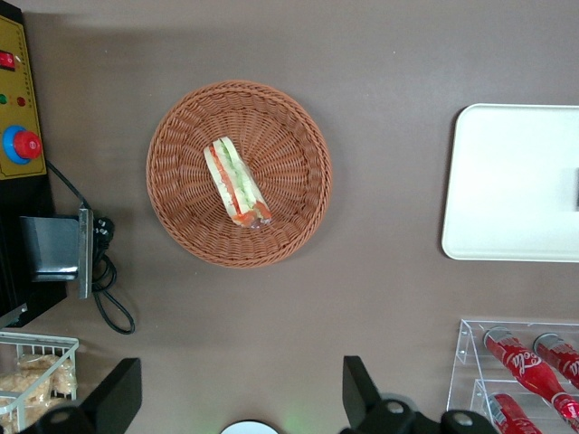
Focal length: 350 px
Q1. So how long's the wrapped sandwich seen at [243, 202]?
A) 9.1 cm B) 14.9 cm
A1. B

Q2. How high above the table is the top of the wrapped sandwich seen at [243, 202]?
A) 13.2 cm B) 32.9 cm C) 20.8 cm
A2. A

